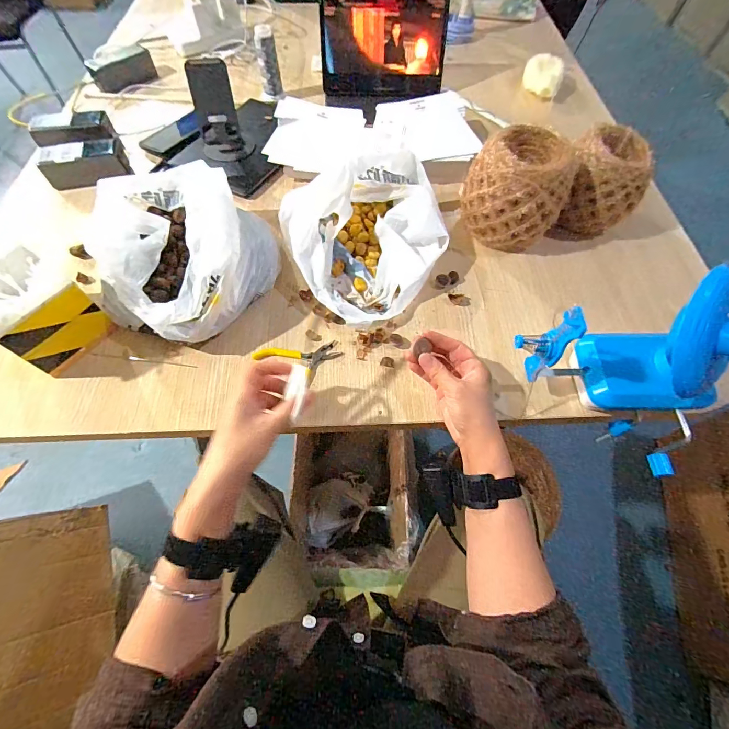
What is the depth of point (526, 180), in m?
0.514
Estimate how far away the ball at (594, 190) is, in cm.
59.8
